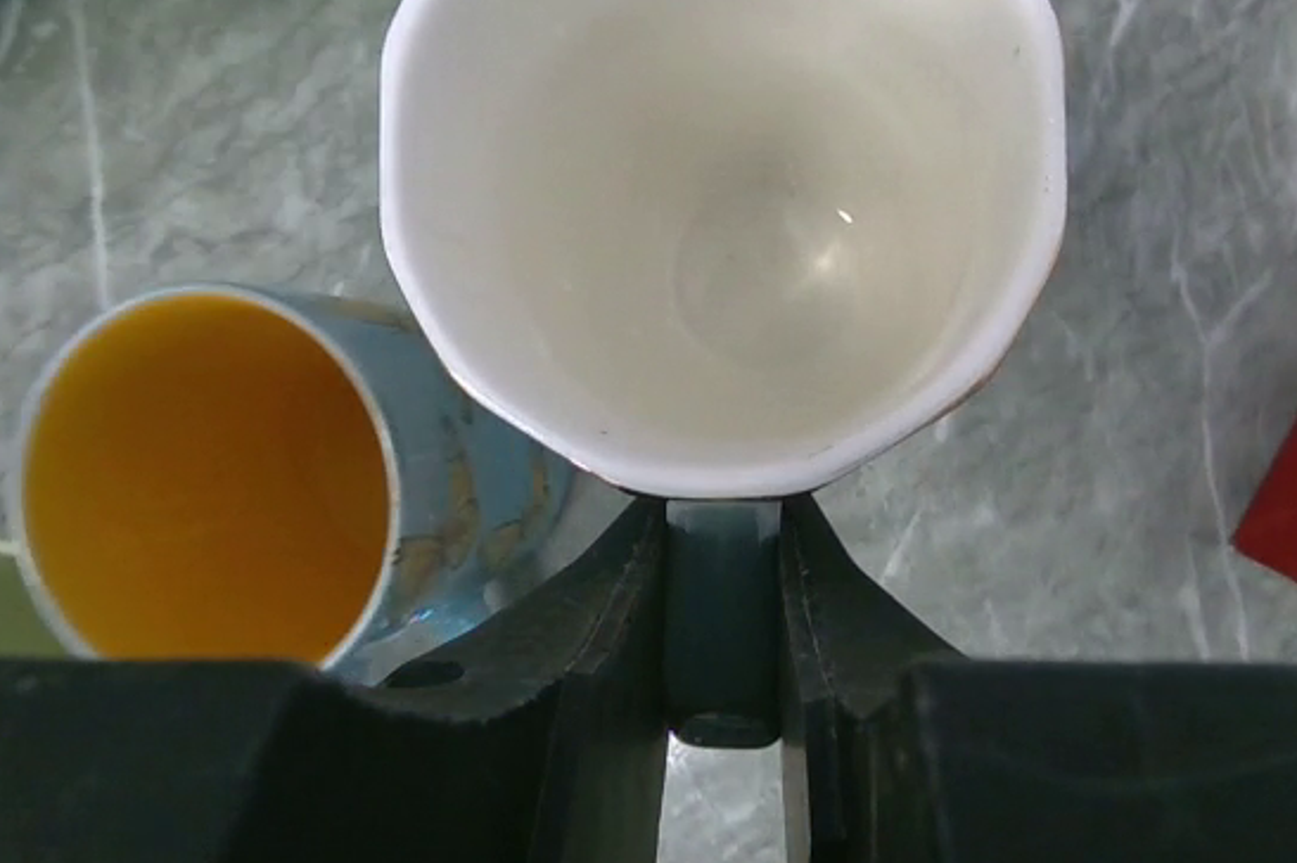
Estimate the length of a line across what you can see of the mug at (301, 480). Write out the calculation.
Real size: about 13.1 cm
Opposite edges: (17, 460), (564, 500)
Size in pixels = sqrt((564 - 17)^2 + (500 - 460)^2) = 548 px
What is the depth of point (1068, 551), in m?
0.28
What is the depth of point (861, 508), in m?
0.29
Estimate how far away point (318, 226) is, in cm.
30.0
